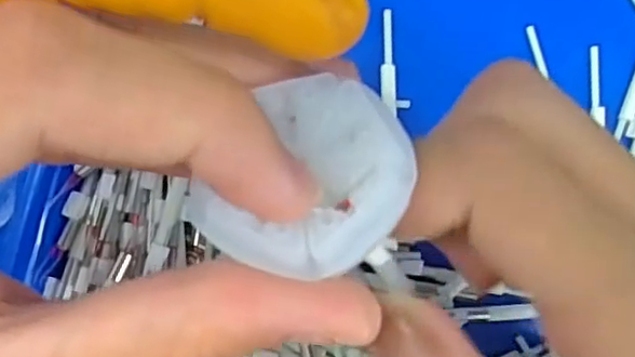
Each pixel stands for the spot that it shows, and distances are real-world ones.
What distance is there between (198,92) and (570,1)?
0.636 ft

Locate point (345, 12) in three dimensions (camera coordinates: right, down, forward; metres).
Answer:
(0.004, -0.024, 0.100)

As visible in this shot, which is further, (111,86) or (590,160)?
(590,160)

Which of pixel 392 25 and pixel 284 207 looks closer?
pixel 284 207

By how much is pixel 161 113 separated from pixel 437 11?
170 mm

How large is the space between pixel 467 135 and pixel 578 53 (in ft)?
0.48

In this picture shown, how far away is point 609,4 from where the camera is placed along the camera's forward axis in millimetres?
248

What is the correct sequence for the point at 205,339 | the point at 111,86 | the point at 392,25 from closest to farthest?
the point at 111,86
the point at 205,339
the point at 392,25

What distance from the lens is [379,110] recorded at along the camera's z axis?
11.9 cm

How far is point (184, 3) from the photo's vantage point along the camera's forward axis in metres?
0.10

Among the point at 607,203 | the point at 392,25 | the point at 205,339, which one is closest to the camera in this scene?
the point at 205,339

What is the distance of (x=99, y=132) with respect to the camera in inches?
3.40

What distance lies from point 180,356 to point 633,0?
216mm

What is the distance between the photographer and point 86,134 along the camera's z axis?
0.282 feet

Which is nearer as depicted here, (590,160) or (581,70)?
(590,160)

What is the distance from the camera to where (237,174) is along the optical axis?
3.80 inches

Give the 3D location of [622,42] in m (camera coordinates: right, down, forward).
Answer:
(0.109, -0.048, 0.250)

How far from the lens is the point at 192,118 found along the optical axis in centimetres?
9.1

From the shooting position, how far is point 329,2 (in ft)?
0.33

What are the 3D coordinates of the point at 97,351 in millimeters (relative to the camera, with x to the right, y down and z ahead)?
(-34, 27, 106)

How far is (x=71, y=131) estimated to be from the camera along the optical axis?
0.09 m

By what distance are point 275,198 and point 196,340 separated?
0.03 meters
